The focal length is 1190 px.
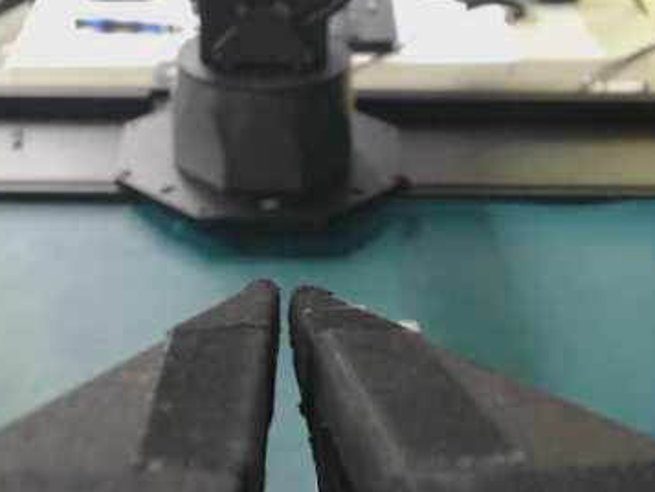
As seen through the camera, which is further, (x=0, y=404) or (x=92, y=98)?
(x=92, y=98)

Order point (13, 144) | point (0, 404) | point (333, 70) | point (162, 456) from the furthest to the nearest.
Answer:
point (13, 144) > point (333, 70) > point (0, 404) > point (162, 456)

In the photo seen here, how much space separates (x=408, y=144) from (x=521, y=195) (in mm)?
113

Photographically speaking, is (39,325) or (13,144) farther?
(13,144)

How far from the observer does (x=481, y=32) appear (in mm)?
1236

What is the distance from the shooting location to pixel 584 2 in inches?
53.82

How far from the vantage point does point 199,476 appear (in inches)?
3.67

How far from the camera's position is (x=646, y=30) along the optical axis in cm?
132.0

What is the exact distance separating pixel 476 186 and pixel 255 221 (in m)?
0.169

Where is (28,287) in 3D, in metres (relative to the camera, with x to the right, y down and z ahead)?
(-0.184, 0.025, 0.726)

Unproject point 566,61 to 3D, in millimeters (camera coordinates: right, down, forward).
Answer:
(236, -183, 1204)

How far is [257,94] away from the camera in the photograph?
75.2 cm

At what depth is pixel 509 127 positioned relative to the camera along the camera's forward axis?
94.7 cm

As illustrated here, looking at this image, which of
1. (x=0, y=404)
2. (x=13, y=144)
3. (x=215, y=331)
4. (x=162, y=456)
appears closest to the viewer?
(x=162, y=456)

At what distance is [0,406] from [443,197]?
1.116ft

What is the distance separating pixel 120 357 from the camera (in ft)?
2.351

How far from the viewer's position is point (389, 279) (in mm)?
739

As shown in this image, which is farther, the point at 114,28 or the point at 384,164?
the point at 114,28

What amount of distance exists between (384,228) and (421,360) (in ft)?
2.210

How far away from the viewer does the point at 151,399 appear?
0.355 feet

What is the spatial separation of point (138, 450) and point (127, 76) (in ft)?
3.340

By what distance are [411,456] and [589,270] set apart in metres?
0.682

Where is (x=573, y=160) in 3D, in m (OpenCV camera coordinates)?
(0.182, -0.063, 0.900)
